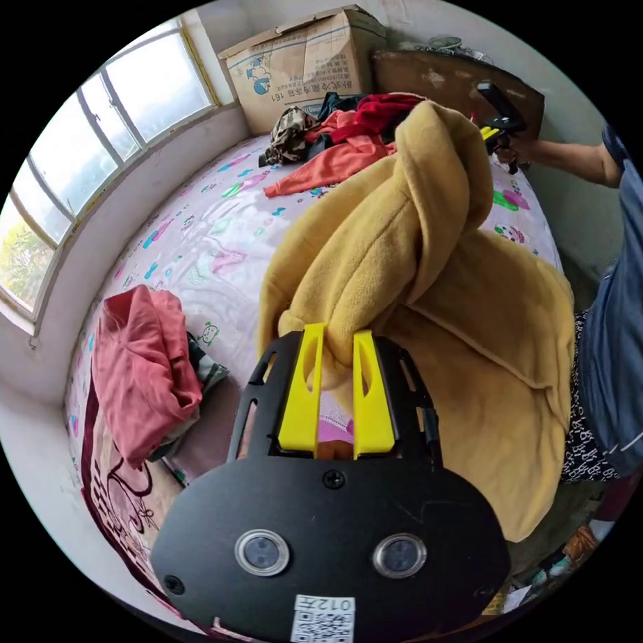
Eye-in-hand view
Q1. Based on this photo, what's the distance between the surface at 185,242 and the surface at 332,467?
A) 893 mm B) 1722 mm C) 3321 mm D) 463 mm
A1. A)

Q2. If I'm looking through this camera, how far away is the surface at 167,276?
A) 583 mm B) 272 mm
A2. A)

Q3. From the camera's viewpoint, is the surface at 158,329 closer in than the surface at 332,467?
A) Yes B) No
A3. B)

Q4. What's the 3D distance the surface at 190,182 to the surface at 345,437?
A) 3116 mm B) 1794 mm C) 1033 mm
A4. B)

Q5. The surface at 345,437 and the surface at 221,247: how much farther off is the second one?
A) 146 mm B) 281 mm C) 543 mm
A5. B)

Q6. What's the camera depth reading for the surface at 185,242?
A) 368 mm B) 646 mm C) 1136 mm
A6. B)

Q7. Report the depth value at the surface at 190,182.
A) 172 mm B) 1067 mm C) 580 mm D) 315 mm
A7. B)

